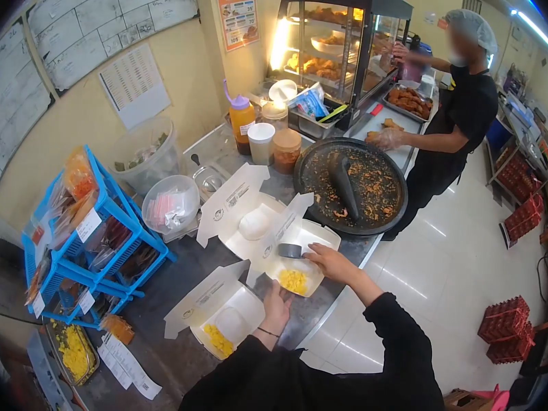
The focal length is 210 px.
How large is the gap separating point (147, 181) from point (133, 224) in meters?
0.267

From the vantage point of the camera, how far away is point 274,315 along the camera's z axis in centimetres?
39.6

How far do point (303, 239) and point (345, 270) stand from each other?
196 mm

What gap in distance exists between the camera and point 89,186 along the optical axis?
1.148 feet

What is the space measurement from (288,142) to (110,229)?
0.575 meters

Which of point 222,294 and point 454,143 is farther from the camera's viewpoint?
point 454,143

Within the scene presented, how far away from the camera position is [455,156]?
2.162 ft

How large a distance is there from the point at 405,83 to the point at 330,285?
4.531 feet

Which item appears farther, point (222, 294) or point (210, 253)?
point (210, 253)

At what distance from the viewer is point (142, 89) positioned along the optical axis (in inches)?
22.05

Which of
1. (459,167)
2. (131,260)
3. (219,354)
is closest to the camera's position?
(219,354)

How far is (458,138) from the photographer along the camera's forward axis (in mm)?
531

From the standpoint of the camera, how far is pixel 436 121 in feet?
2.116

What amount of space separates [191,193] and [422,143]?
803 mm

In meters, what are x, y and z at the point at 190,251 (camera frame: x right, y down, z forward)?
(-0.246, 0.136, 0.584)

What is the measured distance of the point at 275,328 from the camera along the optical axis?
380 mm

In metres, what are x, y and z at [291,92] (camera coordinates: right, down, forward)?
(0.075, -0.485, 0.818)

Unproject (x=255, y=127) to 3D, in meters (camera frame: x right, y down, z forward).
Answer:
(-0.059, -0.254, 0.662)

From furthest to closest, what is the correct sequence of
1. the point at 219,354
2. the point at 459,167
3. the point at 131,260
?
the point at 459,167 → the point at 131,260 → the point at 219,354

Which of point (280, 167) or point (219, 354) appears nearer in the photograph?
point (219, 354)

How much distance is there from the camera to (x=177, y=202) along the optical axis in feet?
1.745

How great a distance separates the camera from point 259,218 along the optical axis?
24.44 inches

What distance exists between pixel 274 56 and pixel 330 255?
921 millimetres
